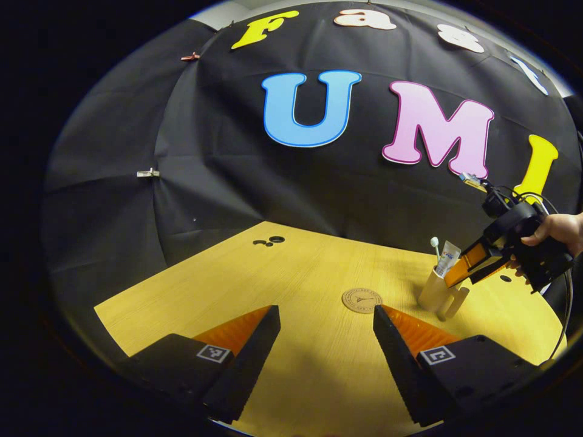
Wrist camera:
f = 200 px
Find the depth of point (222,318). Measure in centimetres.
29.2 centimetres.
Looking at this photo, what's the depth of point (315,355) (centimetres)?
22.3 centimetres.
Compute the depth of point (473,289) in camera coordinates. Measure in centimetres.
33.5 centimetres.
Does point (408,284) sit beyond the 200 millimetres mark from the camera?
Yep.
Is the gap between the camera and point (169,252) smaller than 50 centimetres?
Nope.
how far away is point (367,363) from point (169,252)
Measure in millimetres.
796 millimetres.
